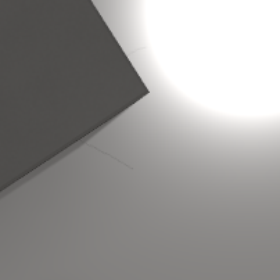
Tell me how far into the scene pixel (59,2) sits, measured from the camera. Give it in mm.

The camera is 131 mm from pixel (59,2).

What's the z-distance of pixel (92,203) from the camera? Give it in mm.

Approximately 190 mm.

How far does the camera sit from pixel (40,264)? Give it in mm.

It's roughly 189 mm from the lens.

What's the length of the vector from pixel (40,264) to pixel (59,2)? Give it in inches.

Roughly 3.8 in.

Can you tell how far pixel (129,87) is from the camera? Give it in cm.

That's 13.3 cm.

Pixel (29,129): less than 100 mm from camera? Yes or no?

No.

